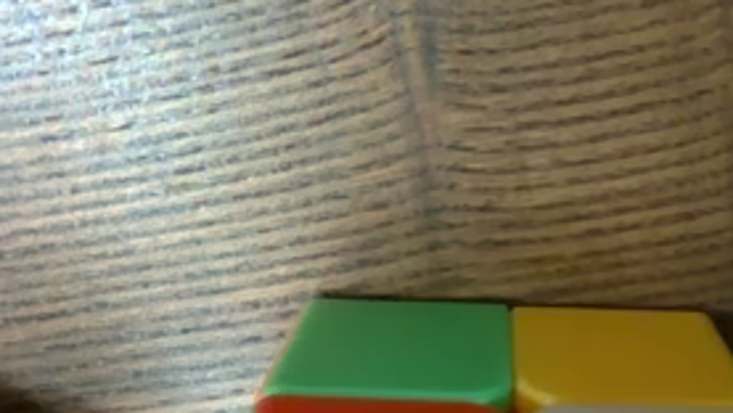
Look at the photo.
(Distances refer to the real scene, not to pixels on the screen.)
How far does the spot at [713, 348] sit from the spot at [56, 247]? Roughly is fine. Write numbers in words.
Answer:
Eighty millimetres
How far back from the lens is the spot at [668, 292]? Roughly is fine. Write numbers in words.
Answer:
One hundred one millimetres
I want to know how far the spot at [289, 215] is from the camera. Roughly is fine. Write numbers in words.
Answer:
One hundred six millimetres
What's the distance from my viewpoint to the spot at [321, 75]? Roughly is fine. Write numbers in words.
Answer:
One hundred one millimetres
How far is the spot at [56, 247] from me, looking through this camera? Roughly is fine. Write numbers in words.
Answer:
One hundred twelve millimetres
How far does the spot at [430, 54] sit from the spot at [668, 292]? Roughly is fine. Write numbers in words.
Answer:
Forty-one millimetres
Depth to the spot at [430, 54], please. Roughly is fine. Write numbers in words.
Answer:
Ninety-eight millimetres
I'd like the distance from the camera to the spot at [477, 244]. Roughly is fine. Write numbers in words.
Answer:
One hundred three millimetres
